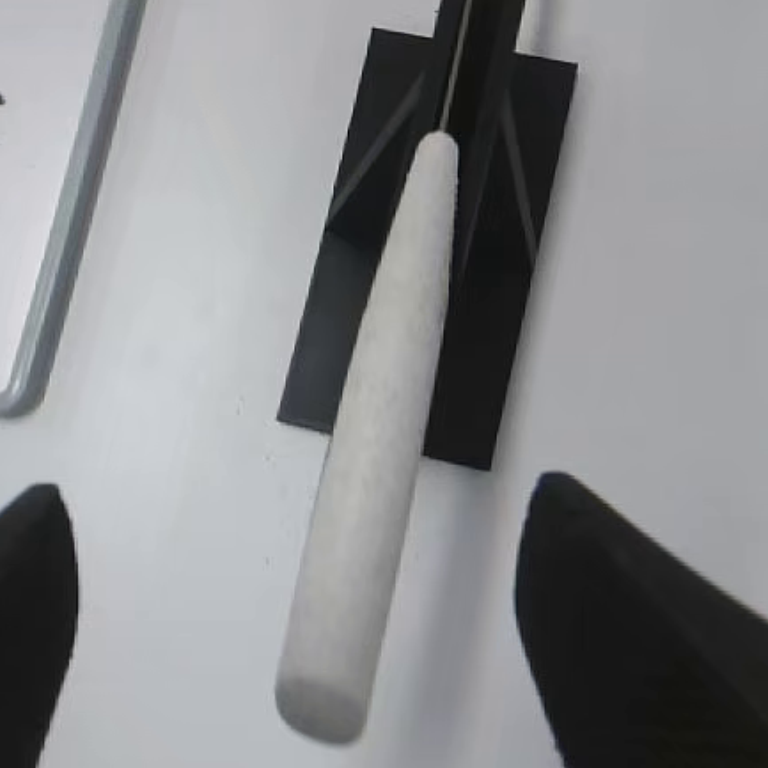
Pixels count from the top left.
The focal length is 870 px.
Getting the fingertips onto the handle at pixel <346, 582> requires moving 9 mm right, 32 mm down and 34 mm forward.
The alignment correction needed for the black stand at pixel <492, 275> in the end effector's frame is 72 mm right and 25 mm down.
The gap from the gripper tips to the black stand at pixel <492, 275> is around 210 mm.
